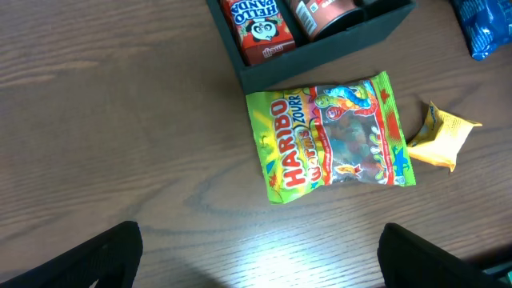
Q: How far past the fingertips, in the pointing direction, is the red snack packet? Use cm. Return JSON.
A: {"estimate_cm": 24.2}
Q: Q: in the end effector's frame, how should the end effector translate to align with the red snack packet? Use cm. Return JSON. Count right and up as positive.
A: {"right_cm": 0.9, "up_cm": 5.0}
